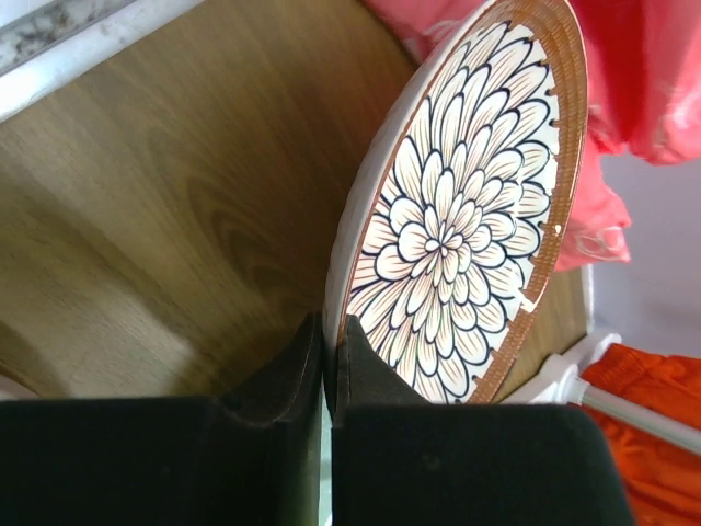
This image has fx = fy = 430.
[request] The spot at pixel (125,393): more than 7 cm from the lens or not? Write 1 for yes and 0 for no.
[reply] 1
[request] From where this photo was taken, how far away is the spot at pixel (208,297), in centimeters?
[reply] around 18.6 cm
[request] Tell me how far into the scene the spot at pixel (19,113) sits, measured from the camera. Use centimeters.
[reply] around 13.0 cm
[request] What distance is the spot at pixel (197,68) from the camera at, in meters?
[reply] around 0.162 m
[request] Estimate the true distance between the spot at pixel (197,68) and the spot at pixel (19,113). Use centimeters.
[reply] around 6.1 cm
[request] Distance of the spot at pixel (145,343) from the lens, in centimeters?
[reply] around 17.1 cm
